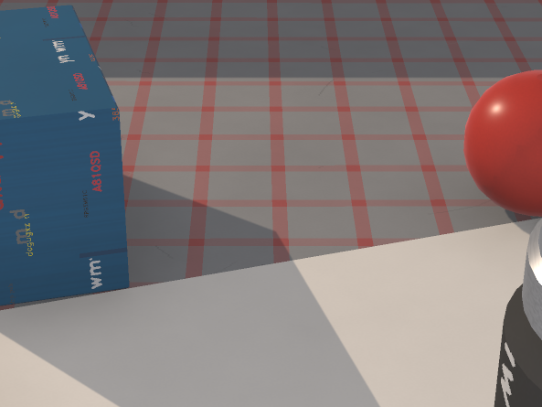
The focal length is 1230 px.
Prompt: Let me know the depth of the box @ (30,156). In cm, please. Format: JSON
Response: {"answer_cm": 43.2}

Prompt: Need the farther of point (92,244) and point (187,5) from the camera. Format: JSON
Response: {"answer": "point (187,5)"}

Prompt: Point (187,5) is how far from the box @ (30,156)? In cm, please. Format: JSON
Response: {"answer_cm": 35.4}

